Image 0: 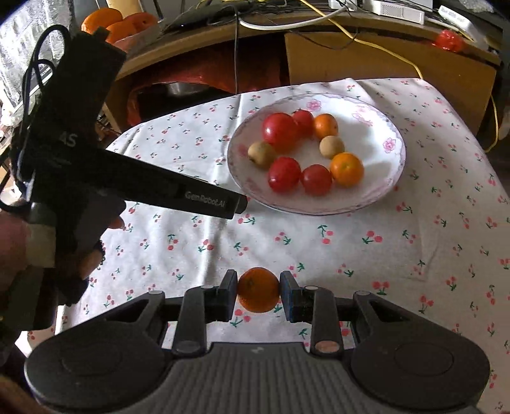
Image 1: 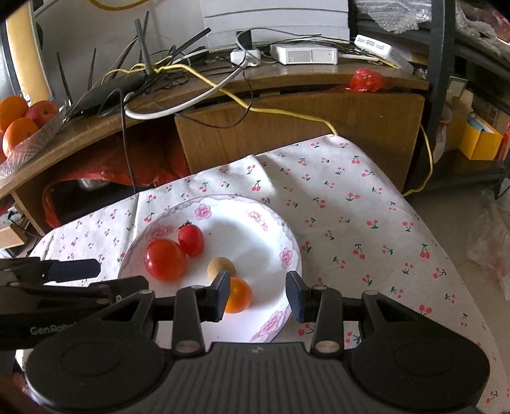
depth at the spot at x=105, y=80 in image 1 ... 42.3 cm
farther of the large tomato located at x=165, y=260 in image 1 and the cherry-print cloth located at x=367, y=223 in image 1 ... The cherry-print cloth
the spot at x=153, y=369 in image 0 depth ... 4.5 cm
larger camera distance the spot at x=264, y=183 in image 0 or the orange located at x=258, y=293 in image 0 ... The spot at x=264, y=183 in image 0
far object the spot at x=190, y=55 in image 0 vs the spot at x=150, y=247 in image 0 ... The spot at x=190, y=55 in image 0
